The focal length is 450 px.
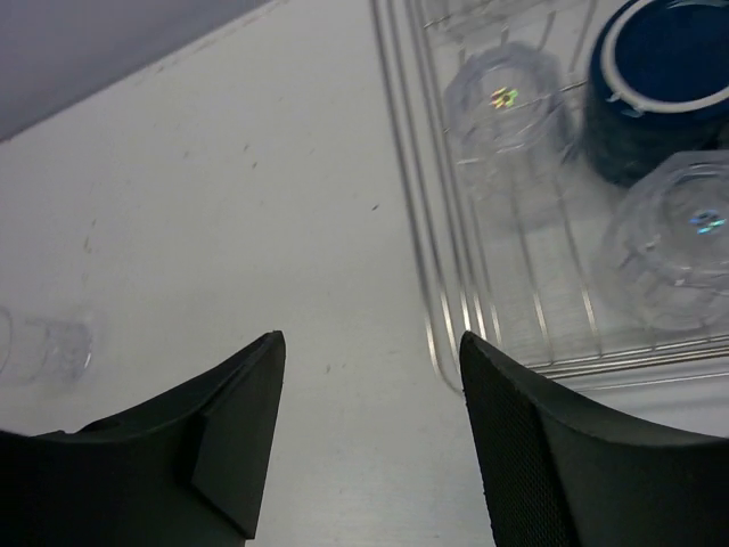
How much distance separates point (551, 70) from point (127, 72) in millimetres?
613

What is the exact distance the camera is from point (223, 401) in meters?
0.090

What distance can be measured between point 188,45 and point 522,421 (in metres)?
0.632

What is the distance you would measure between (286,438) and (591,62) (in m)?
0.351

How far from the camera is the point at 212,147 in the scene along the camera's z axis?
50.3 centimetres

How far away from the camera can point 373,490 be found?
34.6 centimetres

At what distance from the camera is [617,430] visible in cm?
7.0

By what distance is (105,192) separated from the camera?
57.0 cm

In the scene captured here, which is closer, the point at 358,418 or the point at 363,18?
the point at 358,418

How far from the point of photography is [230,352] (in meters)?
0.432

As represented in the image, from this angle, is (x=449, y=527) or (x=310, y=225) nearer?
(x=449, y=527)

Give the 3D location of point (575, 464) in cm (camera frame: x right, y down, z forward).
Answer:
(3.1, 2.8, 6.7)

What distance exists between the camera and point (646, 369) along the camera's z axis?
289 millimetres

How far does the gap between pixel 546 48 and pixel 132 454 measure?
41.0cm

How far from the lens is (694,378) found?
0.278 m

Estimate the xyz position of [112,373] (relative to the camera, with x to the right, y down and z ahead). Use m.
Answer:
(-0.291, 0.103, 0.494)

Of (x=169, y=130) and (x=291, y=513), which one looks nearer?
(x=291, y=513)
